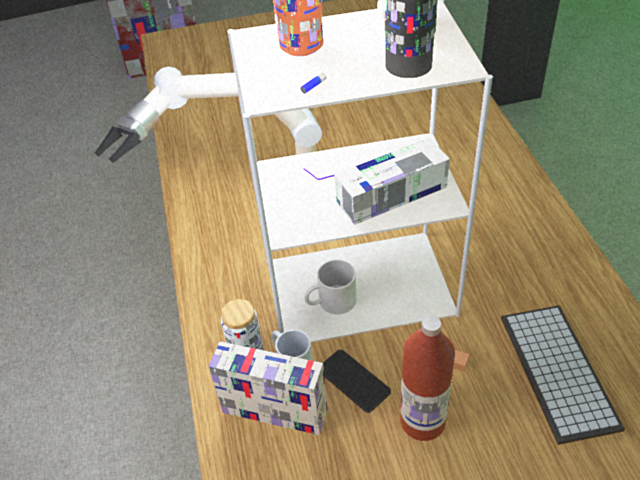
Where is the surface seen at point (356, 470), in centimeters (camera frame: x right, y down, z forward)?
(6.7, 42.6, 132.9)

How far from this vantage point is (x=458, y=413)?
4.583 feet

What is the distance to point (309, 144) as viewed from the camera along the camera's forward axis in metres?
1.72

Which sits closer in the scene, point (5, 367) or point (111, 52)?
point (5, 367)

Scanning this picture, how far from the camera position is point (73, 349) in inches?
94.21

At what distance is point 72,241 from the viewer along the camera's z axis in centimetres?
274.4

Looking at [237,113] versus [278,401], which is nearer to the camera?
[278,401]

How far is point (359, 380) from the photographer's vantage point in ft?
4.76

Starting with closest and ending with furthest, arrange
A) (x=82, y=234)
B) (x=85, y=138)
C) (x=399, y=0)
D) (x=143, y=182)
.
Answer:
(x=399, y=0) → (x=82, y=234) → (x=143, y=182) → (x=85, y=138)

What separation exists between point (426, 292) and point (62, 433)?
4.135 feet

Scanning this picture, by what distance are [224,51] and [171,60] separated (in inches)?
6.84

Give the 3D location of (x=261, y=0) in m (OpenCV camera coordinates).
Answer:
(-0.321, -1.315, 3.950)

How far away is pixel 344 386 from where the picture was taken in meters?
1.44

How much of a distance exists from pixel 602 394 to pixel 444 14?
0.78 meters

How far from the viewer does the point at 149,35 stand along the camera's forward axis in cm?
244.8

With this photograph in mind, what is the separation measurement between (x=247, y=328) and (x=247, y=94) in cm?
48.6

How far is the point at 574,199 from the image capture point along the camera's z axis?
8.993ft
